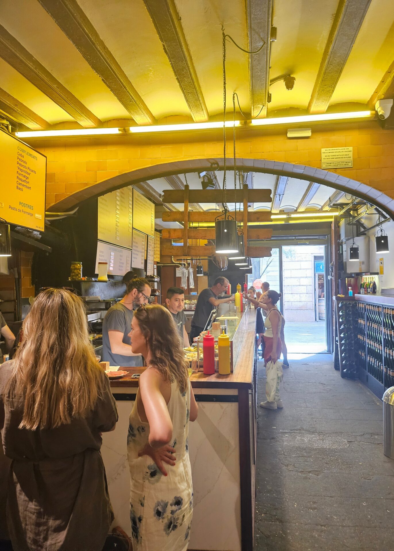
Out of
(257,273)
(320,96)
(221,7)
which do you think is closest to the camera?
(221,7)

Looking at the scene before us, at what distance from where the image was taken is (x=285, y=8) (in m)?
2.67

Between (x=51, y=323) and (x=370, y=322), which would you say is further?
(x=370, y=322)

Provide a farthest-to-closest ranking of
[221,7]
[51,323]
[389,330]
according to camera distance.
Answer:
[389,330] > [221,7] > [51,323]

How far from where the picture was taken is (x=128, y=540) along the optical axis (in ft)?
7.01

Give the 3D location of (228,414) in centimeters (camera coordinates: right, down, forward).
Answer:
(19, 87, 240)

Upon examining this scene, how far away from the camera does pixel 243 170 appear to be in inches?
196

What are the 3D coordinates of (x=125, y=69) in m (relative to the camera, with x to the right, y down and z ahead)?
(-0.62, -1.80, 3.36)

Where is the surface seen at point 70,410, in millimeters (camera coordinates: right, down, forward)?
(-470, 503, 1431)

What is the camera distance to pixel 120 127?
4.46 m

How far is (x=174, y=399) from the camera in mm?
1623

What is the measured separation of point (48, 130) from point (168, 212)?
232cm

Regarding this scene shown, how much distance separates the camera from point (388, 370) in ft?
18.9

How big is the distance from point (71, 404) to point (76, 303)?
41 centimetres

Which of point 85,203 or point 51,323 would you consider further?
point 85,203

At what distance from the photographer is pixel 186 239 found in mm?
5824

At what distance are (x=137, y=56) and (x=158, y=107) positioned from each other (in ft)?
3.27

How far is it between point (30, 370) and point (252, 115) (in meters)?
3.68

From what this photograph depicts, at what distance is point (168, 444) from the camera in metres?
1.60

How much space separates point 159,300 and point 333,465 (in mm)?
7330

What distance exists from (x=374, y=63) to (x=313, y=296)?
42.6ft

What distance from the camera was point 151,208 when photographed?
8.43 m

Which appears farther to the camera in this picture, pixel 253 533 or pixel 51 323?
pixel 253 533
